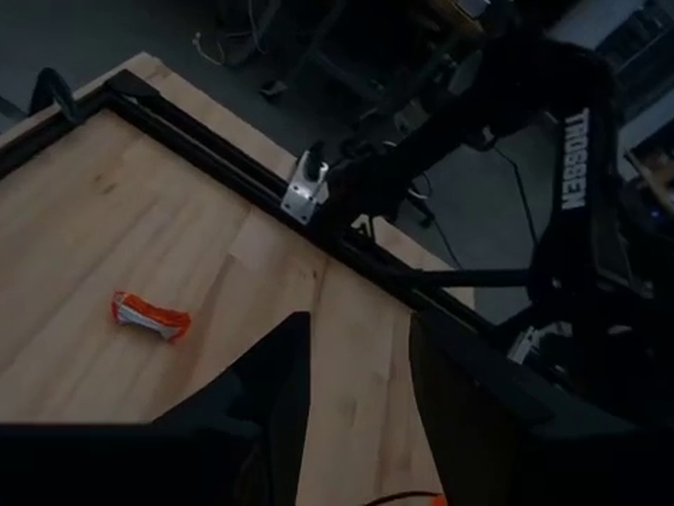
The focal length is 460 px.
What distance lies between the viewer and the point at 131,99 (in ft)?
2.135

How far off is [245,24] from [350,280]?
2.883 m

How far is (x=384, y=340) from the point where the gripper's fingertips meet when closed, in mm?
596

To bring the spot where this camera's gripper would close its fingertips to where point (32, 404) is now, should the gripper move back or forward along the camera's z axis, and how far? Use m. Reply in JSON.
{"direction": "forward", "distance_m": 0.261}

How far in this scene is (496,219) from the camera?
3764mm

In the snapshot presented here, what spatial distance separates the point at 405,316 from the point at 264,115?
7.019 ft

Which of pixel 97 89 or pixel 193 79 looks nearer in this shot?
pixel 97 89

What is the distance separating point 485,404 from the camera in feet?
0.225

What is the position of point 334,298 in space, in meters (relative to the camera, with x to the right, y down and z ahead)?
(-0.004, 0.068, 0.683)

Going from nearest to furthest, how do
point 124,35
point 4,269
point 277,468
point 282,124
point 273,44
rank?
point 277,468 → point 4,269 → point 124,35 → point 282,124 → point 273,44

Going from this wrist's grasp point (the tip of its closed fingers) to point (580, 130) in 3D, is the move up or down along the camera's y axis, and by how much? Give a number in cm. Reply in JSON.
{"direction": "up", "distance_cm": 13.0}

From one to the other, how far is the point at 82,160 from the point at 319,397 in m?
0.413

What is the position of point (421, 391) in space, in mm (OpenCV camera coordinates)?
(18, 29, 97)

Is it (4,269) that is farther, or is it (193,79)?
(193,79)

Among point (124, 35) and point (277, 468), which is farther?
point (124, 35)

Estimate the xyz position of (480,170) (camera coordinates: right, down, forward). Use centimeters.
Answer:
(133.3, -76.2, 426.4)

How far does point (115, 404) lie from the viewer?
0.409m

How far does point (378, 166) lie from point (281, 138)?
2057 mm

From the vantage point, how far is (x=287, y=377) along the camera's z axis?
71mm

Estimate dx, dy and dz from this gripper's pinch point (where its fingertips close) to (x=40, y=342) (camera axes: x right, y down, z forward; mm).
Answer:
(-277, 61, 292)

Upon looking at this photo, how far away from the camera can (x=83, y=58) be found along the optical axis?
2012 millimetres

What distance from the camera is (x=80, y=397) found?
39.6cm

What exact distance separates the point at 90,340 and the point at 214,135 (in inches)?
15.49

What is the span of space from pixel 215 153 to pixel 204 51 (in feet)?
7.597

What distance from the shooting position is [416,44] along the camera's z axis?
2.788 metres

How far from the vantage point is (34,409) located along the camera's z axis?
36.9 centimetres

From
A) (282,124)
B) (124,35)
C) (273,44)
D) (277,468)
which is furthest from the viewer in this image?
(273,44)
